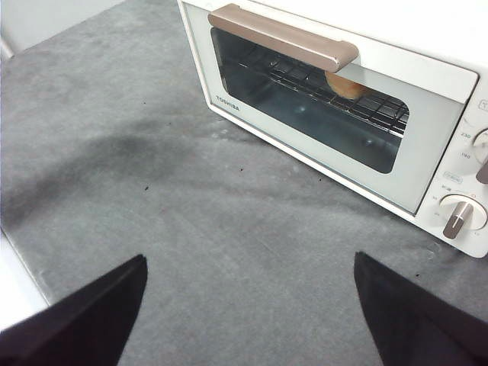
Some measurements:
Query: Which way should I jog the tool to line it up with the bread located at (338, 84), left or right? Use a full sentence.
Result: With the gripper as reference, the bread located at (338, 84) sits to the right.
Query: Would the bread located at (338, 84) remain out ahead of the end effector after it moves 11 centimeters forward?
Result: yes
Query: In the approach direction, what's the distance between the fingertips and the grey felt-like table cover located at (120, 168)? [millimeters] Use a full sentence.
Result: Along the tool axis, the grey felt-like table cover located at (120, 168) sits beyond the tool tip by 341 millimeters.
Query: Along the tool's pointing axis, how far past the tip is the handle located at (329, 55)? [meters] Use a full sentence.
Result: Looking down the gripper's axis, the fingertips are behind the handle located at (329, 55) by 0.159 meters.
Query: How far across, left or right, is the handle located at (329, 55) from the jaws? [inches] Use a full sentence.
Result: The side-to-side move that centers the gripper on the handle located at (329, 55) is 2.2 inches right.
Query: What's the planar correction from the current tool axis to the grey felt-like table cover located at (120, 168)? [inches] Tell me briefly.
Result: Move the gripper 6.9 inches left and 3.2 inches down.
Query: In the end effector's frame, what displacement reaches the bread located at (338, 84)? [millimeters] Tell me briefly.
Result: You'd move 84 millimeters right, 40 millimeters up and 238 millimeters forward.
